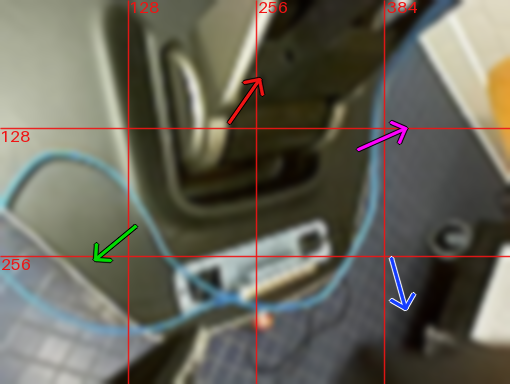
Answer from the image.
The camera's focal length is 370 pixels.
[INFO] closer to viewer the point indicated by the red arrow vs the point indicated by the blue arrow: The point indicated by the red arrow.
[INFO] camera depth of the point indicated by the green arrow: 13.2 inches.
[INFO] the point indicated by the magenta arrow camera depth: 46.7 inches.
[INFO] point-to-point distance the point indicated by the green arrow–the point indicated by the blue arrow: 46.0 inches.
